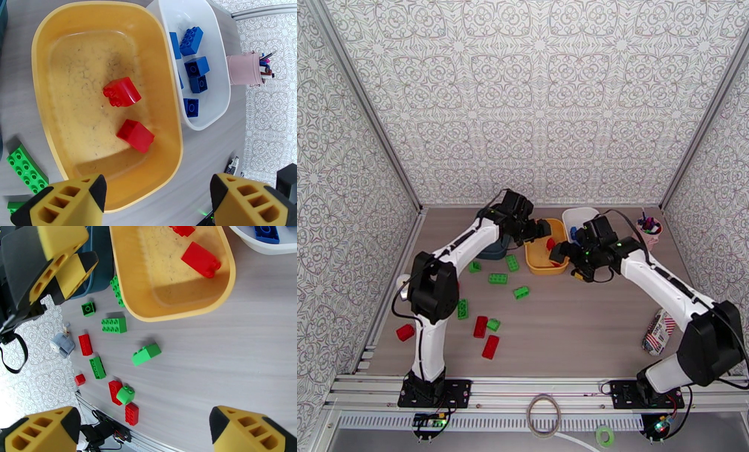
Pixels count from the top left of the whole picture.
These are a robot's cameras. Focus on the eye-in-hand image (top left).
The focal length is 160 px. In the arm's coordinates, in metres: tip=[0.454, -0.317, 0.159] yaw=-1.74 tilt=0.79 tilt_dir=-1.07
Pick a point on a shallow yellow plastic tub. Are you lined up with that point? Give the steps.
Shallow yellow plastic tub: pixel (40, 93)
Where the gripper would land if it went straight down: (91, 143)
Error right in the picture ≈ -0.067 m
Error up in the picture ≈ 0.063 m
Picture right, in the arm's axes = (cos(yaw), sin(yaw)) = (cos(-1.74), sin(-1.74)) = (-0.168, -0.986)
Picture up, in the arm's axes = (-sin(yaw), cos(yaw)) = (0.986, -0.168)
Move = error right · picture right + error up · picture up = -0.067 · (-0.168, -0.986) + 0.063 · (0.986, -0.168) = (0.073, 0.055) m
New position = tip + move = (0.454, -0.317) + (0.073, 0.055) = (0.527, -0.262) m
Length of the move = √(0.073² + 0.055²) = 0.091 m
Lined up (within 0.02 m)? 0.091 ≥ 0.02, so no
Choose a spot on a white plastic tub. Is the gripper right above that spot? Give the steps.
White plastic tub: pixel (219, 93)
Where the gripper would land if it went straight down: (91, 143)
Error right in the picture ≈ 0.251 m
Error up in the picture ≈ 0.081 m
Picture right, in the arm's axes = (cos(yaw), sin(yaw)) = (cos(-1.74), sin(-1.74)) = (-0.168, -0.986)
Picture up, in the arm's axes = (-sin(yaw), cos(yaw)) = (0.986, -0.168)
Move = error right · picture right + error up · picture up = 0.251 · (-0.168, -0.986) + 0.081 · (0.986, -0.168) = (0.038, -0.261) m
New position = tip + move = (0.454, -0.317) + (0.038, -0.261) = (0.492, -0.578) m
Length of the move = √(0.038² + (-0.261)²) = 0.264 m
Lined up (within 0.02 m)? 0.264 ≥ 0.02, so no
